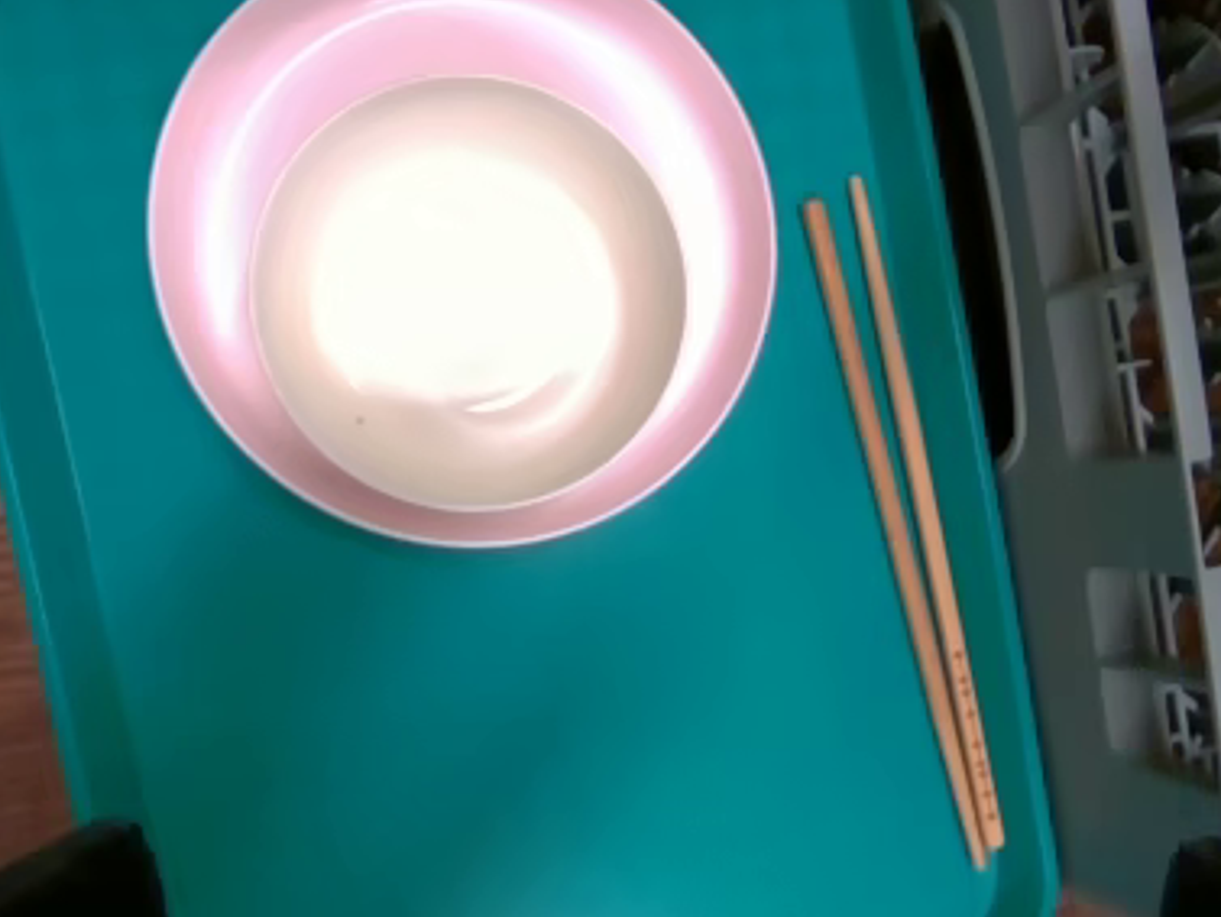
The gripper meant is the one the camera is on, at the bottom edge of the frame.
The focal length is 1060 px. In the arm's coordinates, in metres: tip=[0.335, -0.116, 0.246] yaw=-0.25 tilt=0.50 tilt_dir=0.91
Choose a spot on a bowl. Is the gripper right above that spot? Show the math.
Bowl: pixel (419, 4)
Spot straight below the gripper: (491, 608)
Gap right in the picture ≈ -0.026 m
Gap up in the picture ≈ 0.187 m
Picture right, in the arm's axes = (cos(yaw), sin(yaw)) = (cos(-0.25), sin(-0.25)) = (0.969, -0.247)
Picture up, in the arm's axes = (-sin(yaw), cos(yaw)) = (0.247, 0.969)
Move = gap right × picture right + gap up × picture up = -0.026 × (0.969, -0.247) + 0.187 × (0.247, 0.969) = (0.021, 0.188) m
Target = tip + move = (0.335, -0.116) + (0.021, 0.188) = (0.356, 0.072) m
Distance to move = √(0.021² + 0.188²) = 0.189 m
Lined up (within 0.02 m)? 0.189 ≥ 0.02, so no
